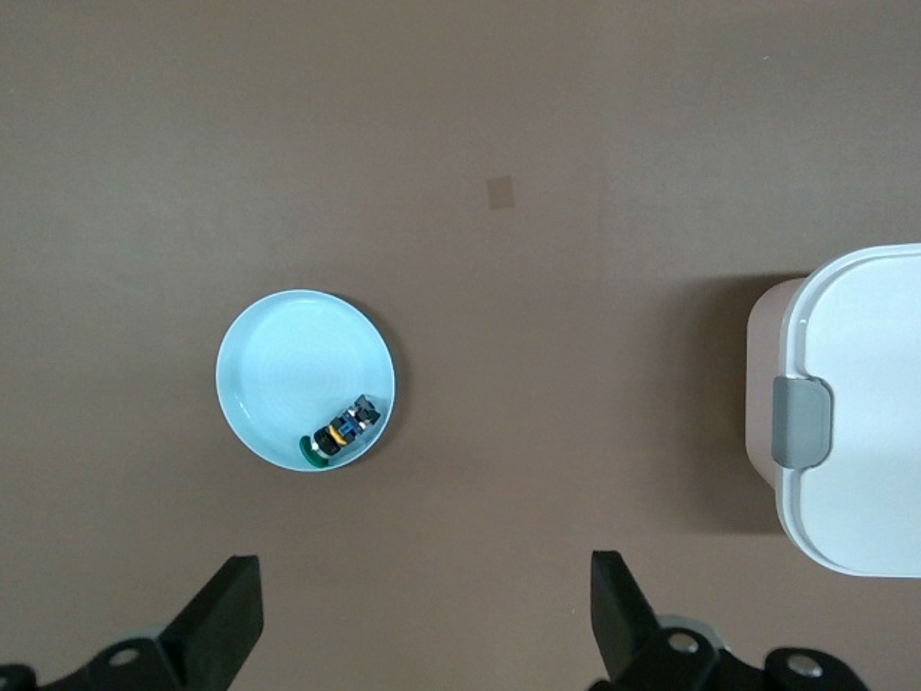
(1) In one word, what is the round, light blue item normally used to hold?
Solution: Food
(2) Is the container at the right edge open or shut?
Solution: Shut
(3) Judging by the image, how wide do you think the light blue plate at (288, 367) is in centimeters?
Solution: Maybe 18.5 centimetres.
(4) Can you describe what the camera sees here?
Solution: A light blue round plate sits on a plain brownish surface, with a small dark toy-like object with yellow, blue and green parts resting on it. To the right is a pale pink container with a white top and a grey latch, partly out of view. Two black gripper fingers show along the bottom edge.
